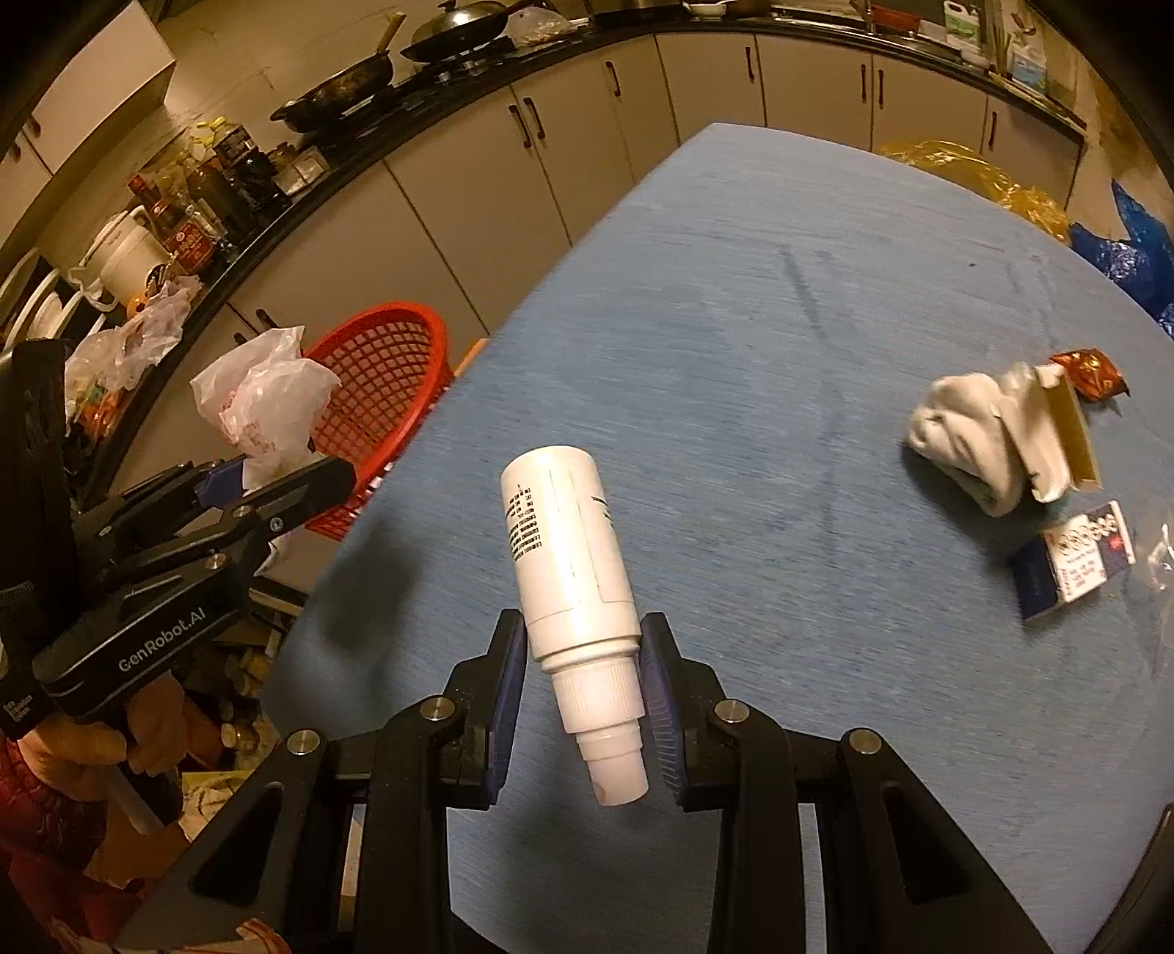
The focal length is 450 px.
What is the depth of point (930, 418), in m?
0.15
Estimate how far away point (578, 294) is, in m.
0.27
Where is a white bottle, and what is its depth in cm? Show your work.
Location: (566, 558)
Endpoints: (529, 637), (637, 614)
Apparent span = √((637 - 529)² + (637 - 614)²) = 110 px
Actual span ≈ 2.4 cm
Distance = focal length × actual span / apparent span = 450 × 2.4 / 110 = 9.8 cm
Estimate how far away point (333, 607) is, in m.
0.22
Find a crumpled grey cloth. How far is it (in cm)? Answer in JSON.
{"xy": [962, 439], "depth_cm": 13.0}
